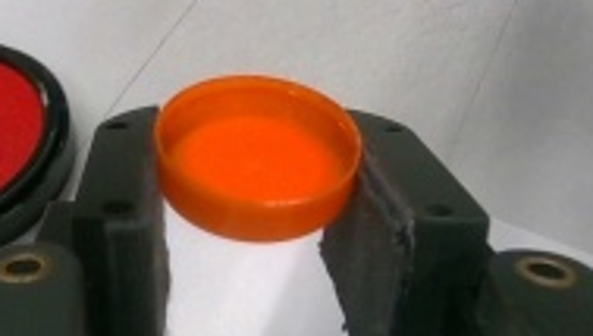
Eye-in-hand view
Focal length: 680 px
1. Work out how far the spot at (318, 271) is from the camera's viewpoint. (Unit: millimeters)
169 millimeters.
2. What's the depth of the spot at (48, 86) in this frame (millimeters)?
183 millimeters.
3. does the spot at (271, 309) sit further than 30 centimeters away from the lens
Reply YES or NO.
NO.
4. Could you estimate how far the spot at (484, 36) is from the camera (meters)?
0.224 meters.
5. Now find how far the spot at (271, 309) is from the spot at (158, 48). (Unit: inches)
3.7 inches.
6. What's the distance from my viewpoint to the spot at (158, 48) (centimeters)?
21.2 centimeters.
